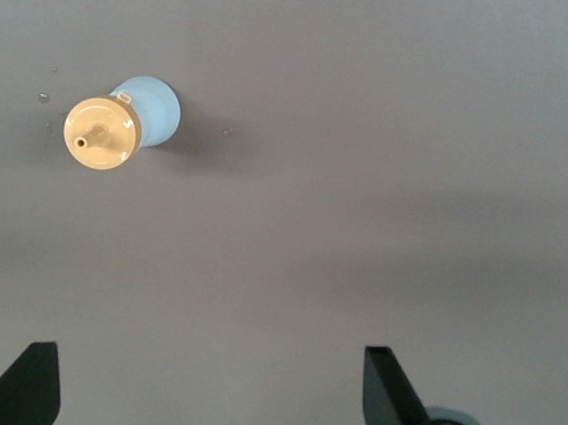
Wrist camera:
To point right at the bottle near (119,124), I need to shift 8.1 cm left and 6.6 cm up.
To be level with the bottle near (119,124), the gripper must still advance 22.0 cm.
